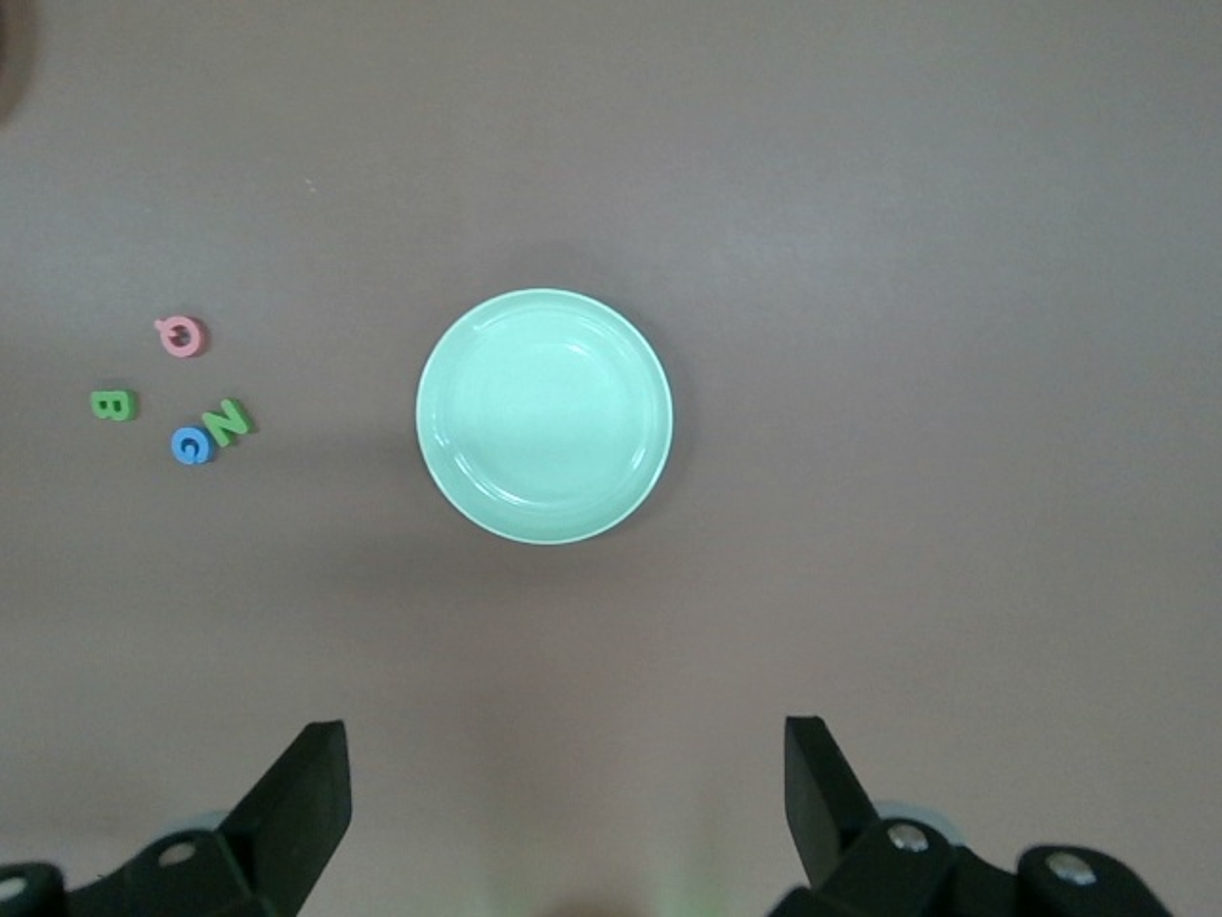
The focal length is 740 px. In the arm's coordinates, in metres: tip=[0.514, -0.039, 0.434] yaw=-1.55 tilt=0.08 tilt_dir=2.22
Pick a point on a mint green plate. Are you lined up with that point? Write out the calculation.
Mint green plate: at (545, 415)
Going straight down, the gripper lands at: (633, 446)
Error right in the picture ≈ -0.070 m
Error up in the picture ≈ 0.025 m
Picture right, in the arm's axes = (cos(yaw), sin(yaw)) = (cos(-1.55), sin(-1.55)) = (0.021, -1.000)
Picture up, in the arm's axes = (-sin(yaw), cos(yaw)) = (1.000, 0.021)
Move = error right · picture right + error up · picture up = -0.070 · (0.021, -1.000) + 0.025 · (1.000, 0.021) = (0.024, 0.071) m
New position = tip + move = (0.514, -0.039) + (0.024, 0.071) = (0.538, 0.032) m
Distance to move = √(0.024² + 0.071²) = 0.075 m
Lined up (within 0.02 m)? 0.075 ≥ 0.02, so no
